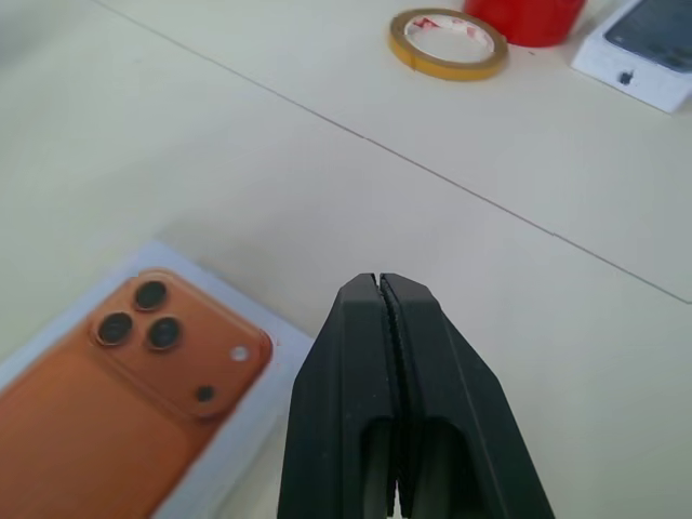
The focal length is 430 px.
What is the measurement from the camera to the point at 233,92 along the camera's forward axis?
1.062ft

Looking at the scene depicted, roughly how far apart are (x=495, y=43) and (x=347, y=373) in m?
0.395

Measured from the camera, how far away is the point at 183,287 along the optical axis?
0.206 meters

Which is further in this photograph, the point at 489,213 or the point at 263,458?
the point at 489,213

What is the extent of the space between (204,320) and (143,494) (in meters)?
0.072

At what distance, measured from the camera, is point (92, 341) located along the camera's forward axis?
0.186 metres

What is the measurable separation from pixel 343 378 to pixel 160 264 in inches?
7.29

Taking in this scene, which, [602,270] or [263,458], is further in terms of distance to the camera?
[602,270]

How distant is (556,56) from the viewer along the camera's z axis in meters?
0.374

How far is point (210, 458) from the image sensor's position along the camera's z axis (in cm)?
16.5

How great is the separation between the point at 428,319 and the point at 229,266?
167 millimetres

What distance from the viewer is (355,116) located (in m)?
0.315

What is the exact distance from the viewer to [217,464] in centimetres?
16.5

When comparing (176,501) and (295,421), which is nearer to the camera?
(295,421)

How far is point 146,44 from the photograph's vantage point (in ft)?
1.166

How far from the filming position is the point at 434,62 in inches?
13.59

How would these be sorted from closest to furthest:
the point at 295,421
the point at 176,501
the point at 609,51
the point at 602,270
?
the point at 295,421
the point at 176,501
the point at 602,270
the point at 609,51

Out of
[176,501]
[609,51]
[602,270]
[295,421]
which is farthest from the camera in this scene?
[609,51]

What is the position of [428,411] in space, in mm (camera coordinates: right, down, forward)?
(12, 21, 58)

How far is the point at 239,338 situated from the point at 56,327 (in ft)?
0.283

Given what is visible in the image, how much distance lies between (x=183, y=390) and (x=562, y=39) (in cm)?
43.3

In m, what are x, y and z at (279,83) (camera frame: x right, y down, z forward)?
(-0.048, -0.138, 0.334)

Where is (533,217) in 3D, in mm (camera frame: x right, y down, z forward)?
(121, -26, 267)
